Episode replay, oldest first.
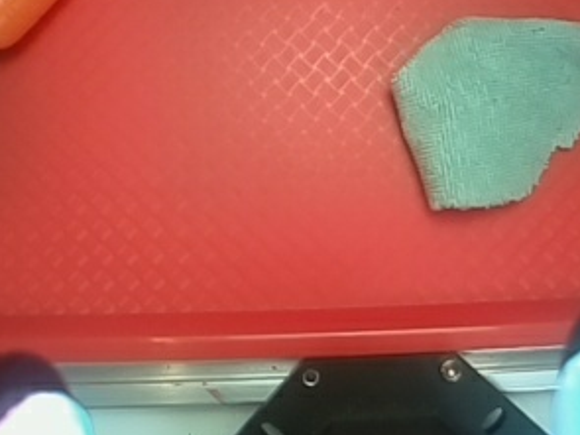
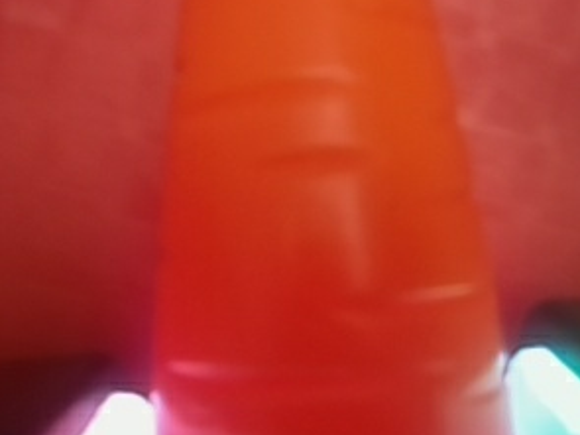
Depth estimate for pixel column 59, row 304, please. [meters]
About 0.068 m
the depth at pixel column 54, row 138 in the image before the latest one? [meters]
About 0.293 m
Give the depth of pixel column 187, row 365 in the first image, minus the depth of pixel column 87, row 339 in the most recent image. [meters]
0.219 m
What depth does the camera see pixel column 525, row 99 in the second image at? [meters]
About 0.069 m
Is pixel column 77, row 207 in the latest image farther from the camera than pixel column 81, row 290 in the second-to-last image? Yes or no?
No
